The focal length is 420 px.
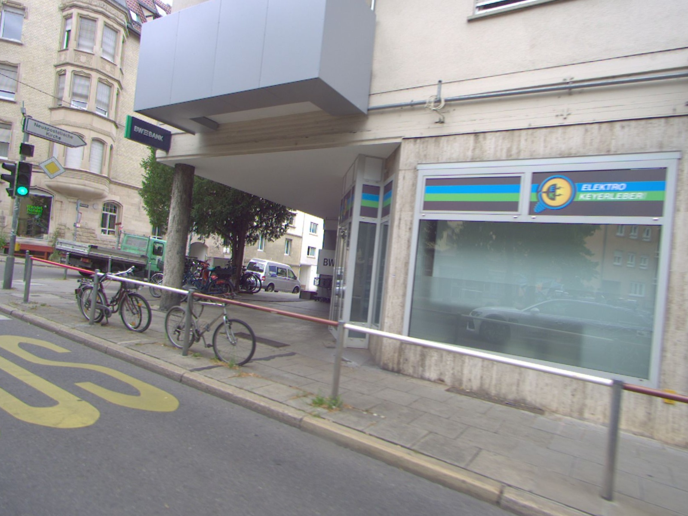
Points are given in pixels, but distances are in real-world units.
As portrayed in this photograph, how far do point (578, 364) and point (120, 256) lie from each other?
59.6ft

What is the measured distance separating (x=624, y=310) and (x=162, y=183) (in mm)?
13273

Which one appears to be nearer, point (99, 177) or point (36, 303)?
point (36, 303)

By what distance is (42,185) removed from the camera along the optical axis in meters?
26.3

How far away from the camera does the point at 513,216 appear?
18.5 ft

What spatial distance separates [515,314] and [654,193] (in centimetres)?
213

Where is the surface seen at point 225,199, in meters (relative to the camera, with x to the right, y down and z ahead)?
(-3.89, -1.87, 14.30)

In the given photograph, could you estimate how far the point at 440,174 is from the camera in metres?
6.27

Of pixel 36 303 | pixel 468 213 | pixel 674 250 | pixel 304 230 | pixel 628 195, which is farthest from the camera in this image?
pixel 304 230

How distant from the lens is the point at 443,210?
6.20m

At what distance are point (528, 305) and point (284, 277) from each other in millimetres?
24997

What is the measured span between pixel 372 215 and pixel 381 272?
0.99m

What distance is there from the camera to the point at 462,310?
613 centimetres

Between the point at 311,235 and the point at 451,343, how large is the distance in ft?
153

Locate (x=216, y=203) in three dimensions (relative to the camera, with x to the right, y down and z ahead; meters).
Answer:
(-4.16, -1.72, 14.17)

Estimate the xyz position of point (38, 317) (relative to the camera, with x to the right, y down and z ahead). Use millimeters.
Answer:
(-5443, 1024, 7793)

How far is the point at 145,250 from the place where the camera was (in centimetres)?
1984

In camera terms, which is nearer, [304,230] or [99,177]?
[99,177]

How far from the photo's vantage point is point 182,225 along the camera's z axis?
10.1 meters

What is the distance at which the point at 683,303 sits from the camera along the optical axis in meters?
4.58

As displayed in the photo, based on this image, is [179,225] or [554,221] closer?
[554,221]

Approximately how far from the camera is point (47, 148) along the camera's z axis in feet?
86.6

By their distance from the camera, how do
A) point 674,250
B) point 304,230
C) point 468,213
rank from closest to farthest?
point 674,250
point 468,213
point 304,230
